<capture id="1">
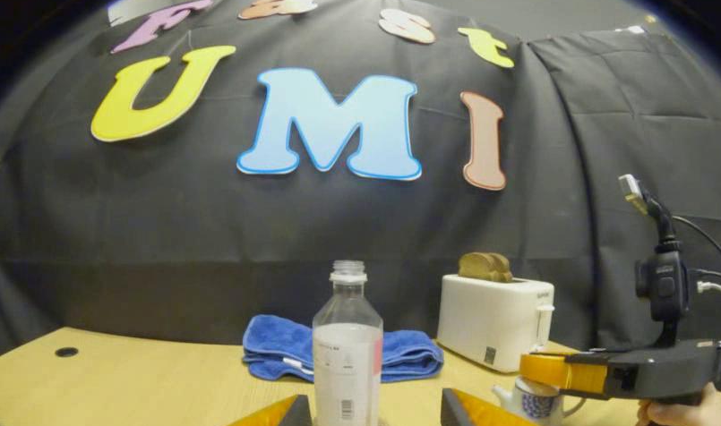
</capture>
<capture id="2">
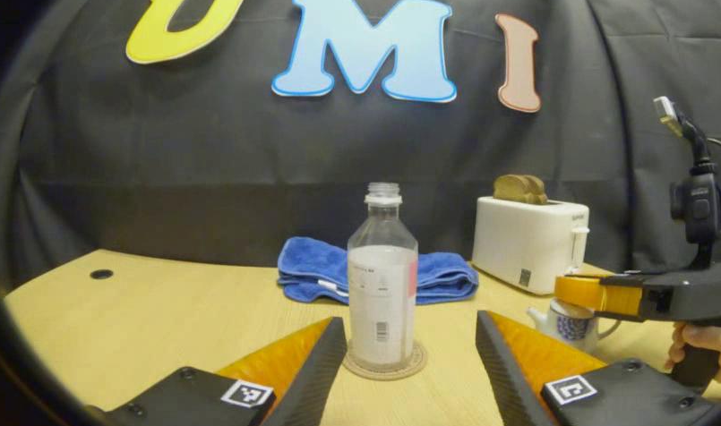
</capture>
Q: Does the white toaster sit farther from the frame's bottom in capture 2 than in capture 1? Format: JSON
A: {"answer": "yes"}
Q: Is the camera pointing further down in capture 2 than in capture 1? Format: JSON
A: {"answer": "yes"}
